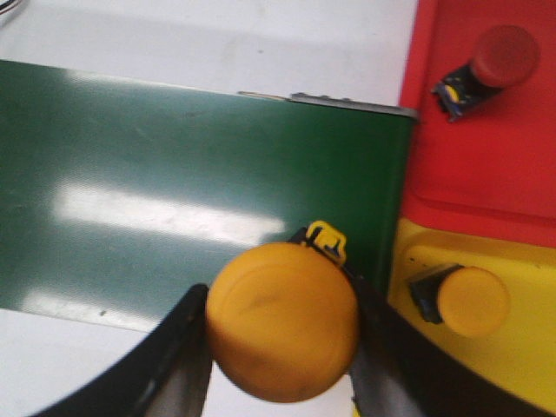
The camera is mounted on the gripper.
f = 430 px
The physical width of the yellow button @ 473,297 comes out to 37 mm.
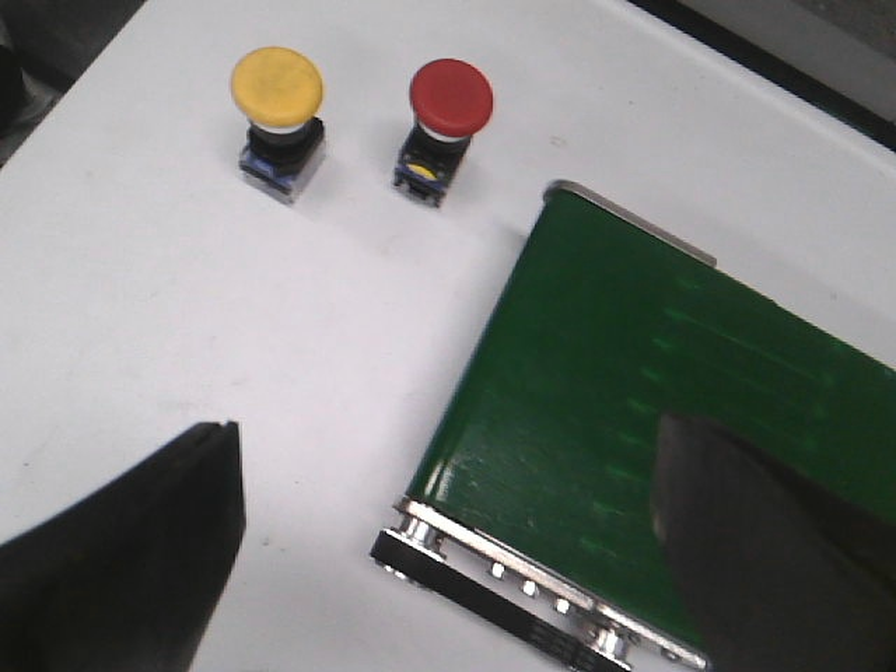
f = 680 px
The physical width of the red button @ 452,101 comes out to 37 mm.
